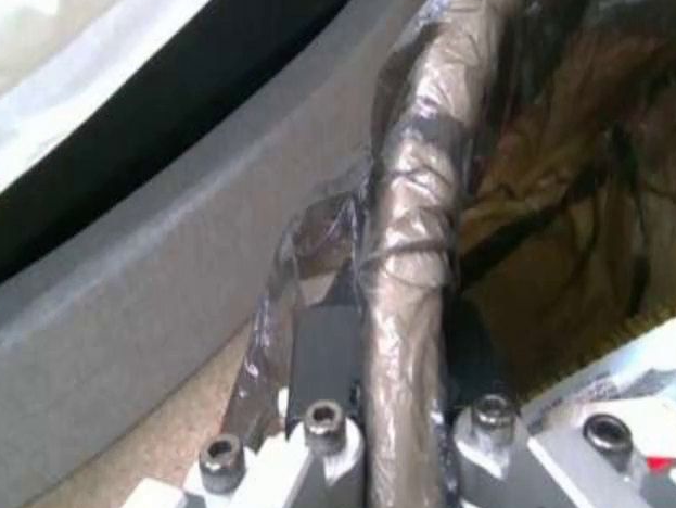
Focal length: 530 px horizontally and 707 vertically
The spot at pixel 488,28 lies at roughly 13 centimetres from the camera.
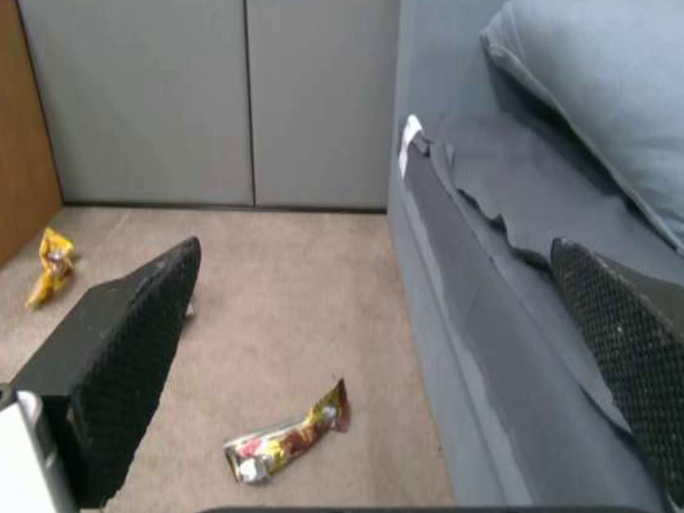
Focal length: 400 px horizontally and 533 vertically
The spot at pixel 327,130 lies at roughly 112 centimetres from the camera.
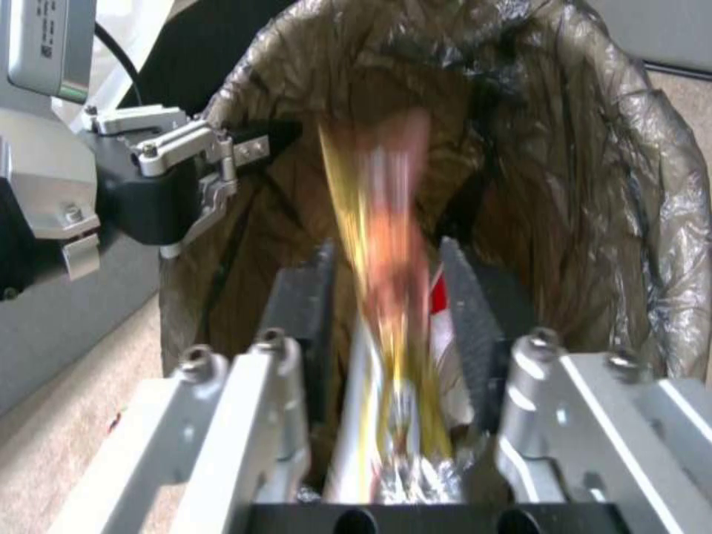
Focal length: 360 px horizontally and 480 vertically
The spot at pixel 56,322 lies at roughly 75 centimetres from the camera.
